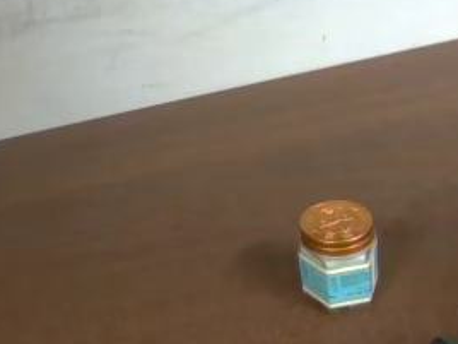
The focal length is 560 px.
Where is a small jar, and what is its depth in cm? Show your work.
Position in the image: (337, 257)
Edge pixels: (337, 201), (337, 307)
Span in pixels = 307 − 201 = 106 px
Actual span ≈ 6.0 cm
Depth = focal length × actual span ÷ span in pixels = 560 × 6.0 ÷ 106 = 31.7 cm
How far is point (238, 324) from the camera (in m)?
0.328
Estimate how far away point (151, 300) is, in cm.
36.2
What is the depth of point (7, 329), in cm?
36.9
